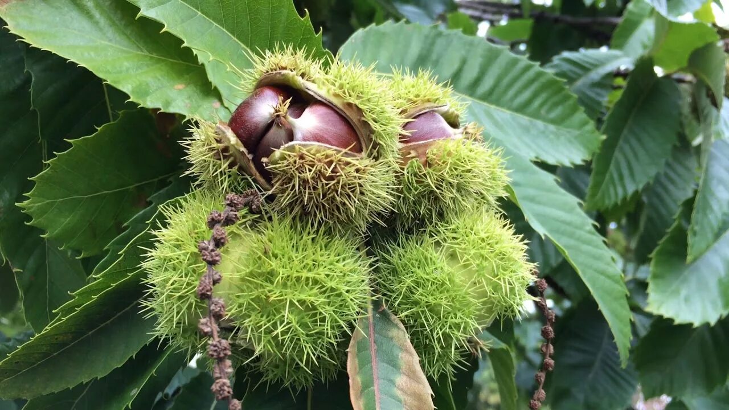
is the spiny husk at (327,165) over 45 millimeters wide Yes
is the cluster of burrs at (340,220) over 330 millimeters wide No
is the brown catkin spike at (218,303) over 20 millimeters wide No
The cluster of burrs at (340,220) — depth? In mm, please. Approx. 270 millimeters
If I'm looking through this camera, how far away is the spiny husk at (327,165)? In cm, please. Approx. 25.9 centimeters
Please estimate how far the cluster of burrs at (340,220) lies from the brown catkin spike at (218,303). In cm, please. Approx. 6.3 centimeters
